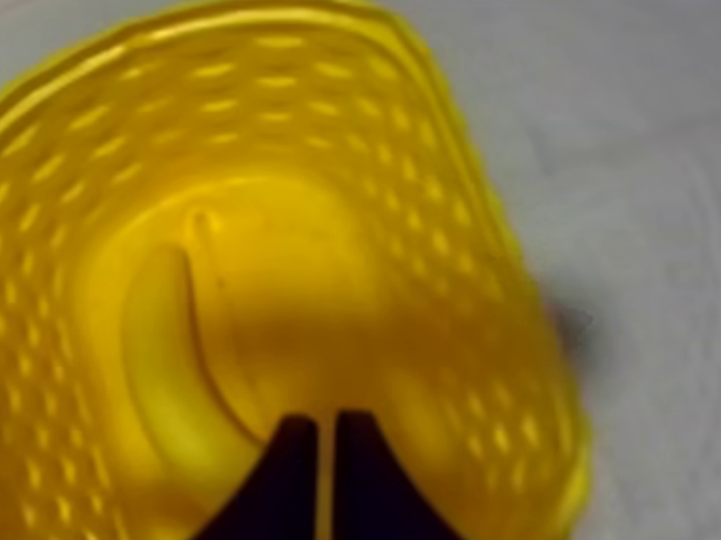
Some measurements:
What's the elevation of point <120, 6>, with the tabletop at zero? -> 0 centimeters
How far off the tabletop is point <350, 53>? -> 8 centimeters
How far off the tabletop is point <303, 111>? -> 4 centimeters
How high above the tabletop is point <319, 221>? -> 0 centimeters
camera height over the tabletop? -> 32 centimeters
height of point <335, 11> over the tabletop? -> 10 centimeters
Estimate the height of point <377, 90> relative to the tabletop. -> 7 centimeters
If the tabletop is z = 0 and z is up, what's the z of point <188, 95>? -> 6 centimeters
